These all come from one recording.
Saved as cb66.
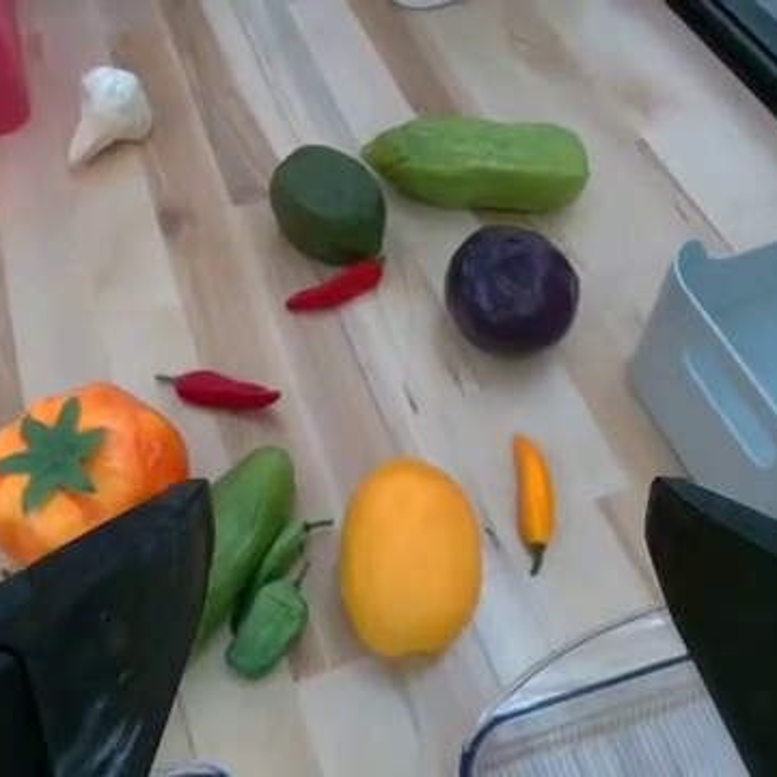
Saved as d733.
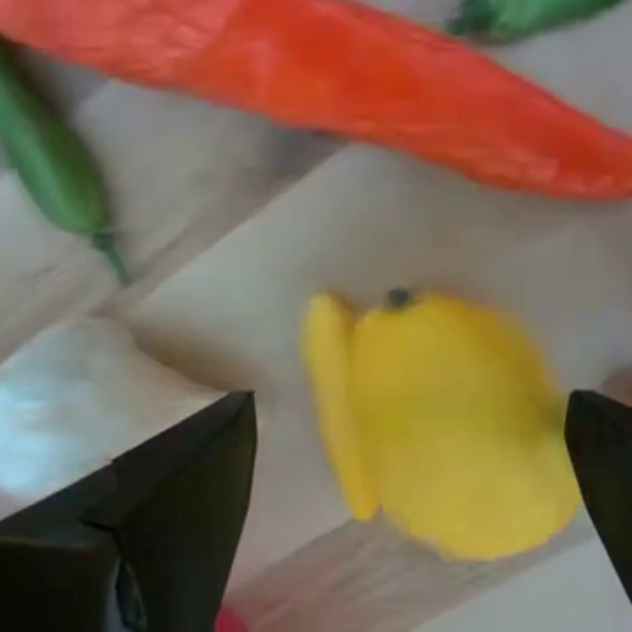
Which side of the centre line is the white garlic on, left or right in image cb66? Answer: left
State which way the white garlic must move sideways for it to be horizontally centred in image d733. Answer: right
